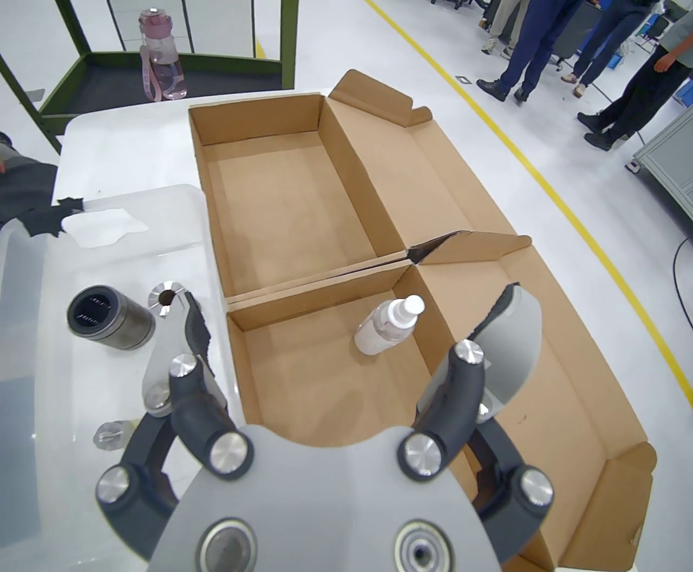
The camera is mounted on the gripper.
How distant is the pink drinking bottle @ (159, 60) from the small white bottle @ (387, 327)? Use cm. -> 93.6 centimetres
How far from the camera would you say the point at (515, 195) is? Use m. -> 1.407 metres
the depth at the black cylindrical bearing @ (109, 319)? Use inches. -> 9.2 inches
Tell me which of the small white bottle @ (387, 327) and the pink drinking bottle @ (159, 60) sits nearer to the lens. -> The small white bottle
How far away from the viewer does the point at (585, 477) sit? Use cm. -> 26.4 centimetres
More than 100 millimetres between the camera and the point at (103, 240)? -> Yes
